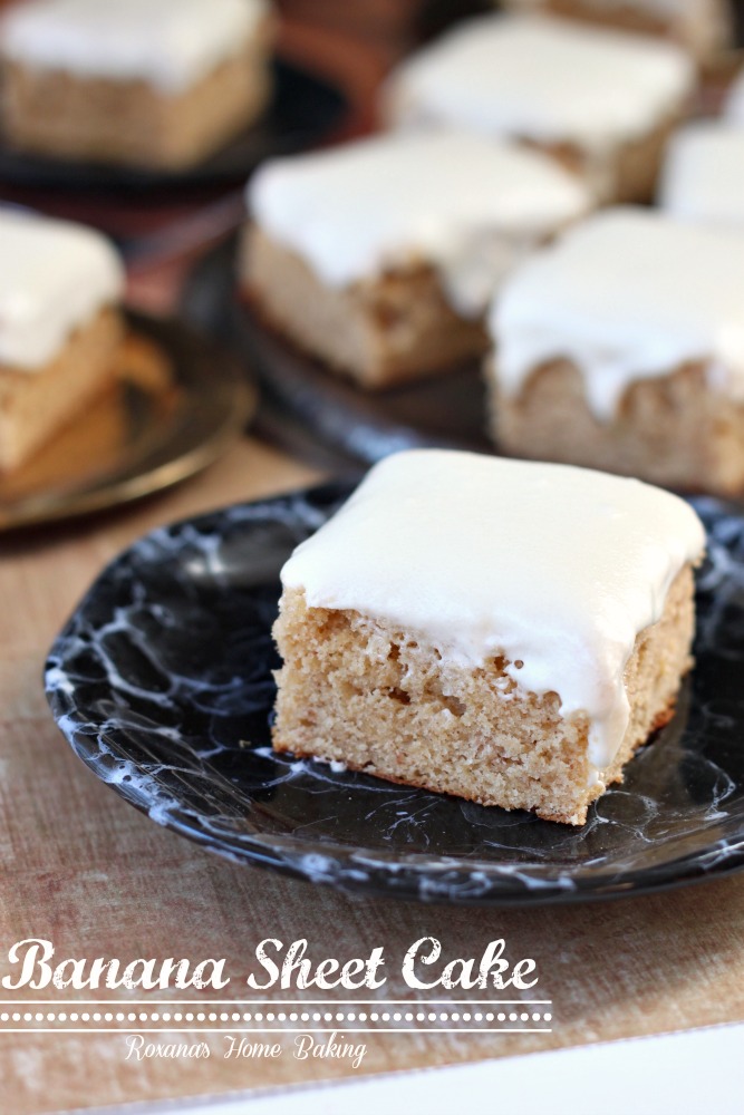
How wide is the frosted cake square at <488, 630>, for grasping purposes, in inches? approx. 2.5 in
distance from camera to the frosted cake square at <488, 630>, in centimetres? approx. 38.3 cm
